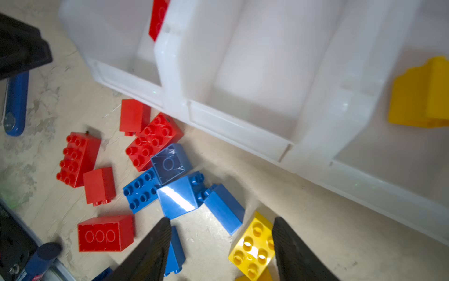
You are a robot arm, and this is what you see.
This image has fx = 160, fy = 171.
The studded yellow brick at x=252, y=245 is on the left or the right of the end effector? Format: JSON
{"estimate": "right"}
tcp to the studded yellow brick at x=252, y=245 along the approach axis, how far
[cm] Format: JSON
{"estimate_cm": 3}
